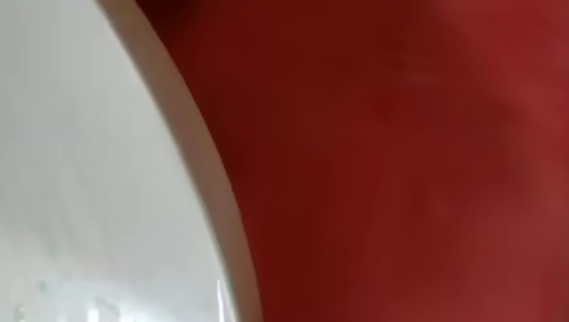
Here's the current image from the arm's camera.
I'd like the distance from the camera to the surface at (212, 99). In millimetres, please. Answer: 122 mm
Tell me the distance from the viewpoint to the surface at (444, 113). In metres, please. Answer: 0.110 m
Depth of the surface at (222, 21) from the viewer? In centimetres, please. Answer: 11.5 cm
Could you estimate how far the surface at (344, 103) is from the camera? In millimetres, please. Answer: 114 mm
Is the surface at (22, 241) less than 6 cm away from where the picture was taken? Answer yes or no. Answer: No
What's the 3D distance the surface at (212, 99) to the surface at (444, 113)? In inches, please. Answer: 1.7 in
